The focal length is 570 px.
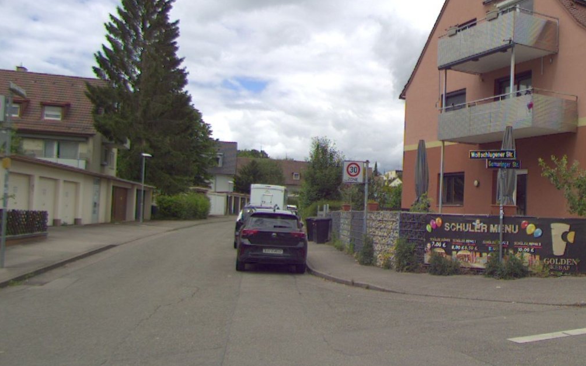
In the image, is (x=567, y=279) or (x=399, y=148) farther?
(x=399, y=148)

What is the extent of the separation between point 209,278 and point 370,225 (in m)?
5.32

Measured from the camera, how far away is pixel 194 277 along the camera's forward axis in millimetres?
12335

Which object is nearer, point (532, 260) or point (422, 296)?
point (422, 296)

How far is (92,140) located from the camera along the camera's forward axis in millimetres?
49046

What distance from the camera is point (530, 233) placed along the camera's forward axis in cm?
1218

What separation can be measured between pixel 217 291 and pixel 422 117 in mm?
18139

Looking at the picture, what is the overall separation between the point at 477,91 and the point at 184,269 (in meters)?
14.5

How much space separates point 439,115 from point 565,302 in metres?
13.2

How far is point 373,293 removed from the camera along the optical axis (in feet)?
33.6

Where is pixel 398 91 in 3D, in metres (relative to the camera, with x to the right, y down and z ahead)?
(5.28, -4.38, 28.22)

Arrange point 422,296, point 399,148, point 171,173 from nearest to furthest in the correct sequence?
point 422,296 → point 399,148 → point 171,173

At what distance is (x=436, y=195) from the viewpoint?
21.6 metres

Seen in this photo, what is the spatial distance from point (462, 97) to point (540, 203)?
6.31m

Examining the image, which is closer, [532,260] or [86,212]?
[532,260]

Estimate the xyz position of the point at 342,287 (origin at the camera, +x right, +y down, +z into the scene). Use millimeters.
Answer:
(961, 1931, 11007)

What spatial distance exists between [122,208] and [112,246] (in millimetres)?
23490

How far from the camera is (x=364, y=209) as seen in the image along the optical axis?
1635 cm

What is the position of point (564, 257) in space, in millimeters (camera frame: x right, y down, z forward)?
(5997, 1571, 11925)

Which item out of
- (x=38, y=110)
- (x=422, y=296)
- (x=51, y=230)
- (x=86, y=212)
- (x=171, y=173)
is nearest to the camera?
(x=422, y=296)

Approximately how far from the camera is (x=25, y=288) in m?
10.8

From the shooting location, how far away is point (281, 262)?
51.6ft

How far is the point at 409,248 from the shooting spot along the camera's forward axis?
547 inches
